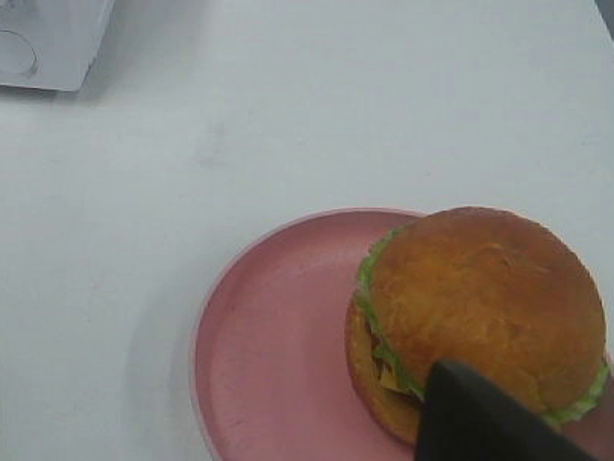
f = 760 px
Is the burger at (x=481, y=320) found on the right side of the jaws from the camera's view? Yep.
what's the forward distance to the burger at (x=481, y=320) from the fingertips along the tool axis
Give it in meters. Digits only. 0.167
